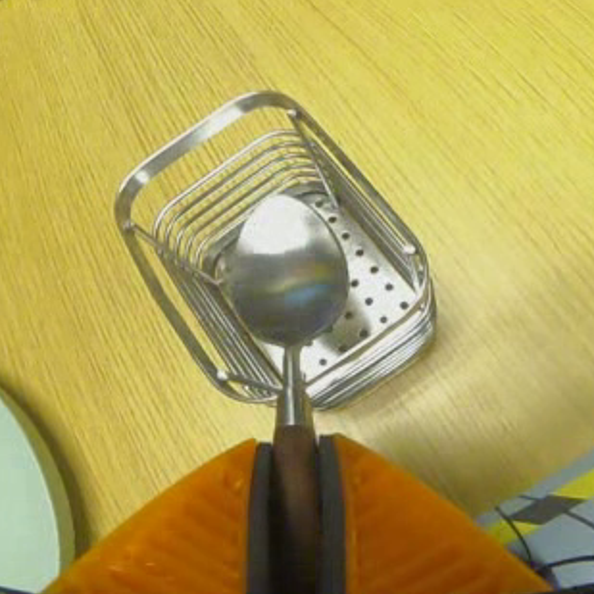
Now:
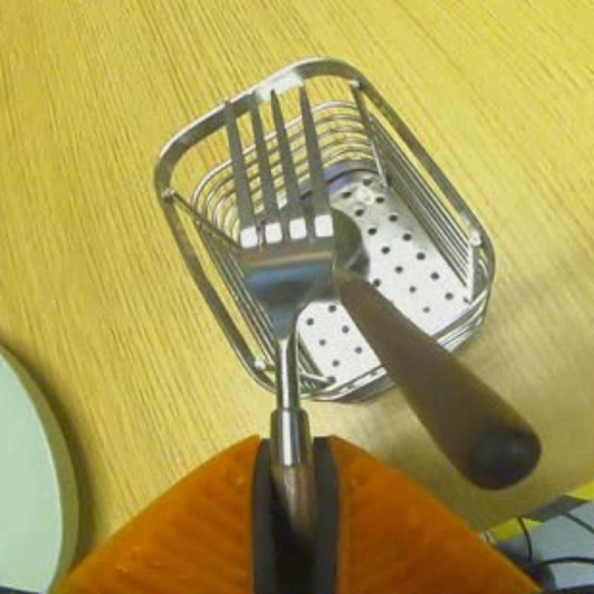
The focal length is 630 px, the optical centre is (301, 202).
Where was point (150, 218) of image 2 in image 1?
[117, 250]
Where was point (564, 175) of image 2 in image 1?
[505, 183]
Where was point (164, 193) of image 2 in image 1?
[124, 225]
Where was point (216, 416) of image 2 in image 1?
[193, 432]
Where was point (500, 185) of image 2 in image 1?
[445, 197]
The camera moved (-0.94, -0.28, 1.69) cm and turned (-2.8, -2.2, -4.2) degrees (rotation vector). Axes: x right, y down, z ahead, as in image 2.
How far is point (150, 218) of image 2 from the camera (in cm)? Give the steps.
Same point in image 1: (117, 250)
Lens distortion: too large to triangulate
Estimated depth ≈ 33.6 cm
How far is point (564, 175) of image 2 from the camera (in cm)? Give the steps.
Same point in image 1: (505, 183)
Lens distortion: too large to triangulate
Estimated depth ≈ 27.1 cm
